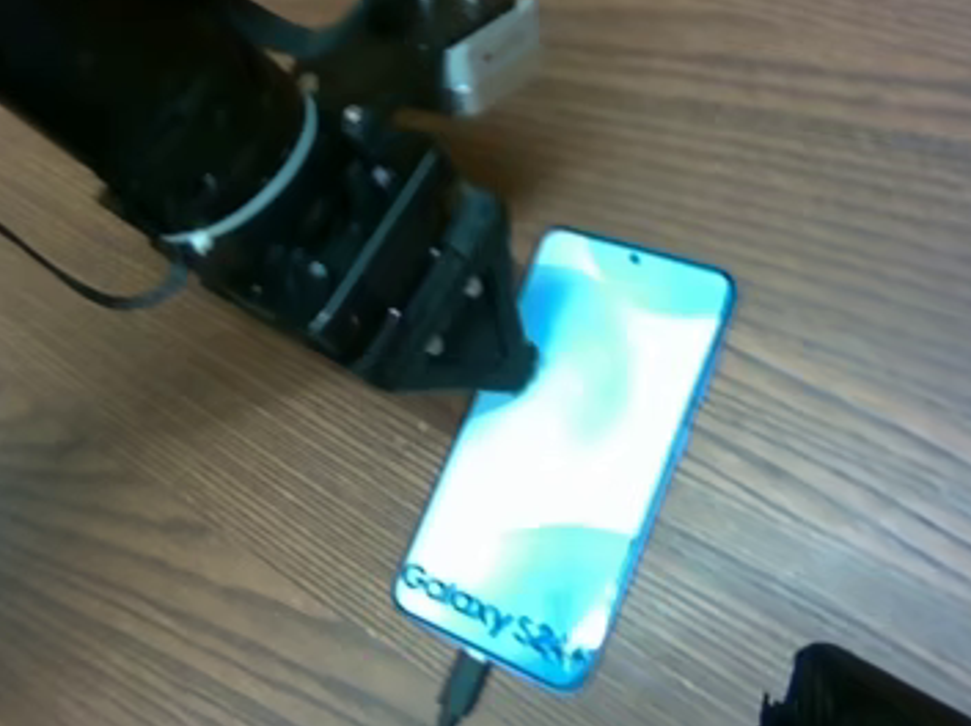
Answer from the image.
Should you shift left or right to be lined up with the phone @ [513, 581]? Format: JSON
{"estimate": "right"}
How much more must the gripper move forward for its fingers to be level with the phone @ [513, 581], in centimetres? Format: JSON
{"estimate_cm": 18.5}
